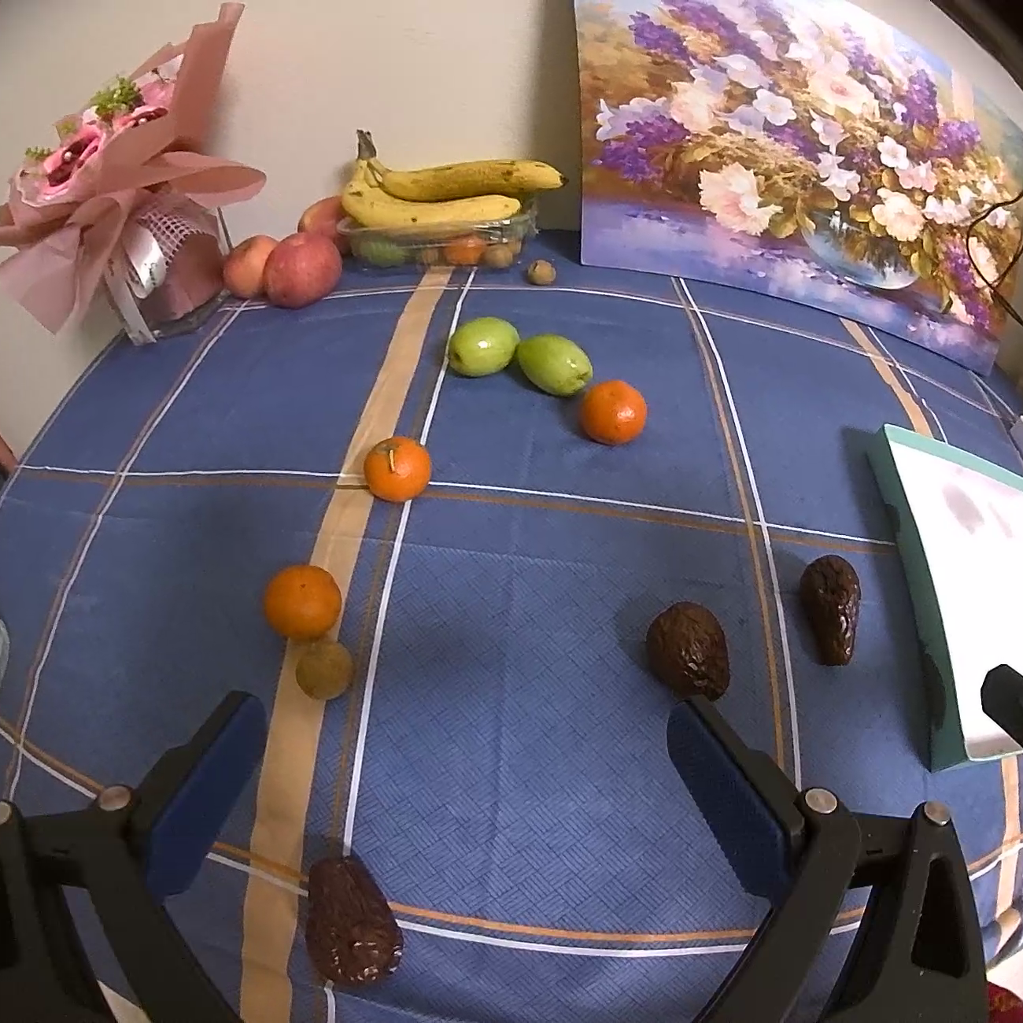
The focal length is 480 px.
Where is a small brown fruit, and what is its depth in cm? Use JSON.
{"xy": [323, 667], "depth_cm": 19.7}
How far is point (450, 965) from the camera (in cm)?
14.2
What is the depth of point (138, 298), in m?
0.337
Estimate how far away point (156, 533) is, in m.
0.271
